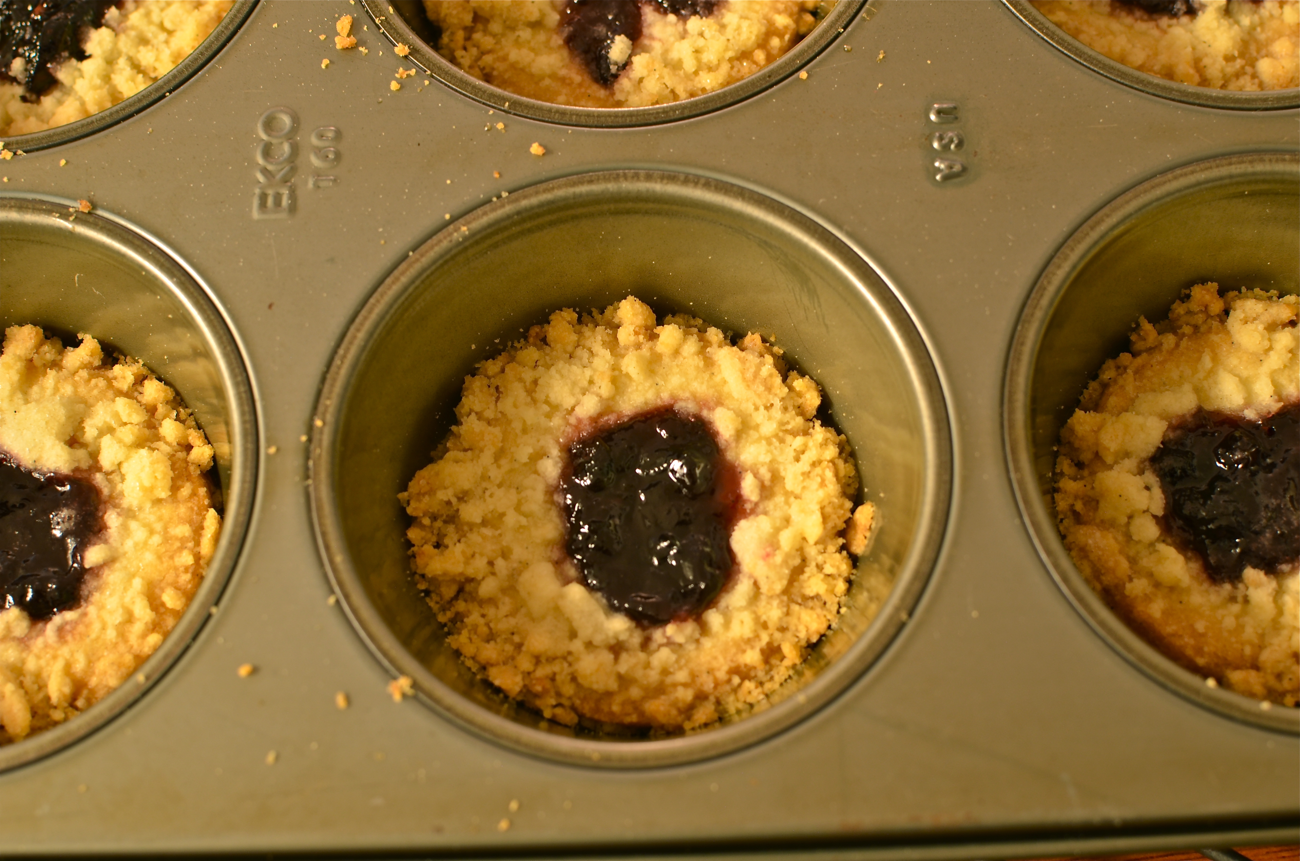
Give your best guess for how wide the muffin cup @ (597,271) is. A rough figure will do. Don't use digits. seven centimetres
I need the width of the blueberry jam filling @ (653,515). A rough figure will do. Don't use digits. two centimetres
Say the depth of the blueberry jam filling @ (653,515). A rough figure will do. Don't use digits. fourteen centimetres
